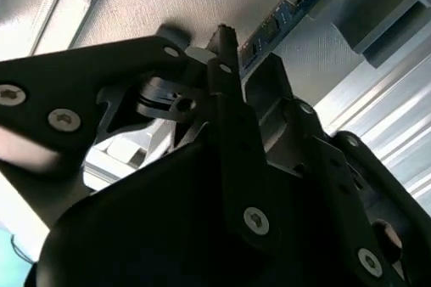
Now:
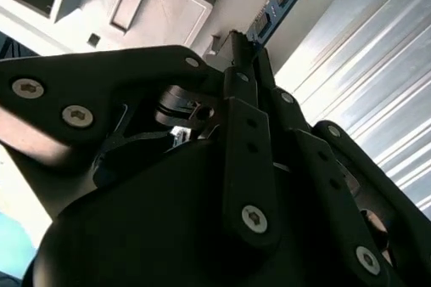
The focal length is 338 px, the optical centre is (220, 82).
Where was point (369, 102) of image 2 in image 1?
[404, 172]
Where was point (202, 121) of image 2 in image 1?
moved
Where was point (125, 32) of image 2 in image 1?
hidden
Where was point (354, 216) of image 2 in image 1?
on the gripper
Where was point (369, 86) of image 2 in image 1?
[406, 153]
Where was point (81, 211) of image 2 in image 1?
on the gripper
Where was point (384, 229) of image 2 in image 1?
on the gripper
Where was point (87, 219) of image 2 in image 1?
on the gripper
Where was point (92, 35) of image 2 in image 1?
hidden
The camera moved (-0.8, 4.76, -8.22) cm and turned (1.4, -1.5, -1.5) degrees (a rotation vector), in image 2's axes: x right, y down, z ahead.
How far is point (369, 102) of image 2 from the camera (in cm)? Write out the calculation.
In image 1: (404, 172)
Lens distortion: small
Without the rotation = (404, 172) rotated by (-1.4, 1.5, 1.5) degrees = (414, 187)
Shift in y = 187 - 102 = 85 px
Pixels from centre = 187 - 82 = 105 px
Depth = (focal length * move down - pixels from centre * move ahead) / shift = (338 * 4.76 - 105 * (-8.22)) / 85 = (1608.88 - (-863.1)) / 85 = 2471.98 / 85 = 29.1 cm
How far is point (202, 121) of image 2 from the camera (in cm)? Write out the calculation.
In image 1: it moved, so can't triangulate
Estimated depth: about 11.7 cm
